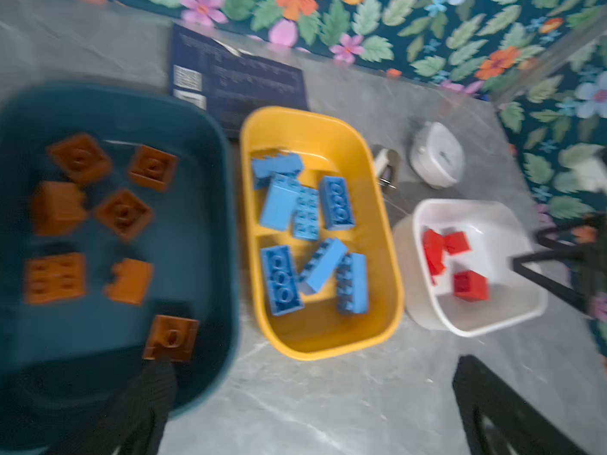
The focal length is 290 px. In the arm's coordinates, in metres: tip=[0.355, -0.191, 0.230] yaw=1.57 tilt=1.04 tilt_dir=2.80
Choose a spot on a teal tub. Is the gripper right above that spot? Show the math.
Teal tub: pixel (220, 215)
Going straight down, the gripper lands at: (223, 368)
Gap right in the image ≈ -0.016 m
Gap up in the image ≈ 0.119 m
Image right, in the arm's axes = (cos(yaw), sin(yaw)) = (cos(1.57), sin(1.57)) = (0.001, 1.000)
Image up, in the arm's axes = (-sin(yaw), cos(yaw)) = (-1.000, 0.001)
Move = gap right * image right + gap up * image up = -0.016 * (0.001, 1.000) + 0.119 * (-1.000, 0.001) = (-0.119, -0.016) m
New position = tip + move = (0.355, -0.191) + (-0.119, -0.016) = (0.236, -0.207) m
Length of the move = sqrt((-0.119)^2 + (-0.016)^2) = 0.120 m
Lined up (within 0.02 m)? 0.120 >= 0.02, so no
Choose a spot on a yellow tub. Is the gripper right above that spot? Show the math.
Yellow tub: pixel (309, 119)
Going straight down, the gripper lands at: (223, 368)
Gap right in the image ≈ 0.063 m
Gap up in the image ≈ 0.244 m
Image right, in the arm's axes = (cos(yaw), sin(yaw)) = (cos(1.57), sin(1.57)) = (0.001, 1.000)
Image up, in the arm's axes = (-sin(yaw), cos(yaw)) = (-1.000, 0.001)
Move = gap right * image right + gap up * image up = 0.063 * (0.001, 1.000) + 0.244 * (-1.000, 0.001) = (-0.244, 0.063) m
New position = tip + move = (0.355, -0.191) + (-0.244, 0.063) = (0.111, -0.128) m
Length of the move = sqrt((-0.244)^2 + 0.063^2) = 0.252 m
Lined up (within 0.02 m)? 0.252 >= 0.02, so no
